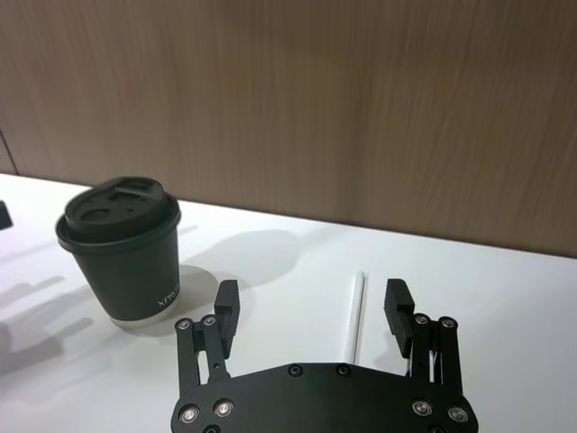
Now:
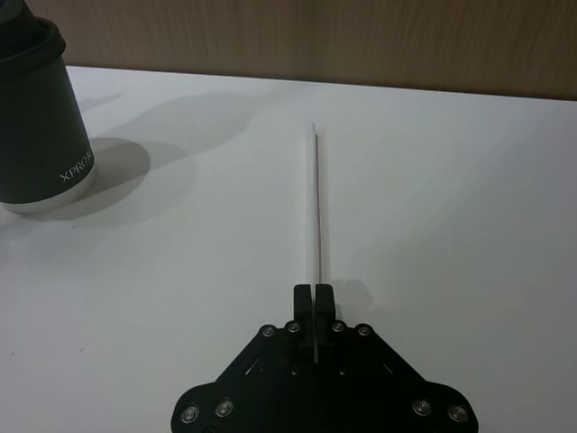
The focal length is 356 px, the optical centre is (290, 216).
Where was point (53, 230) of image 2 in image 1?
[145, 344]
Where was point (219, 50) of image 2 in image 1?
[278, 197]
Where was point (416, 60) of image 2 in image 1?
[437, 217]
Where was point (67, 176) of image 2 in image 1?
[162, 302]
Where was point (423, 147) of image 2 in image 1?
[442, 294]
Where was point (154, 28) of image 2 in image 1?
[230, 178]
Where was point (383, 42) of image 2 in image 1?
[409, 202]
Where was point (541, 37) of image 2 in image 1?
[540, 209]
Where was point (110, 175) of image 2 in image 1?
[188, 299]
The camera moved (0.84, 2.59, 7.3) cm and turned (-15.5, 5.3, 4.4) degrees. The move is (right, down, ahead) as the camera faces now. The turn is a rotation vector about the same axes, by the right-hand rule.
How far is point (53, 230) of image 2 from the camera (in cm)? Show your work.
Same point in image 1: (145, 344)
Lens distortion: small
With the camera's turn undone = (145, 344) rotated by (15.5, -5.3, -4.4) degrees = (122, 257)
Shift in x = 122 − 53 = 69 px
Pixels from centre = 122 − 290 = -168 px
Depth = (focal length × move right − pixels from centre × move ahead) / shift = (356 × 0.84 − (-168) × 7.3) / 69 = (299.04 − (-1226.4)) / 69 = 1525.44 / 69 = 22.1 cm
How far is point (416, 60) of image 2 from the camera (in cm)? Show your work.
Same point in image 1: (437, 217)
Lens distortion: small
With the camera's turn undone = (437, 217) rotated by (15.5, -5.3, -4.4) degrees = (401, 110)
Shift in y = 110 − 60 = 50 px
Pixels from centre = 110 − 216 = -106 px
Depth = (focal length × move down − pixels from centre × move ahead) / shift = (356 × 2.59 − (-106) × 7.3) / 50 = (922.04 − (-773.8)) / 50 = 1695.84 / 50 = 33.9 cm
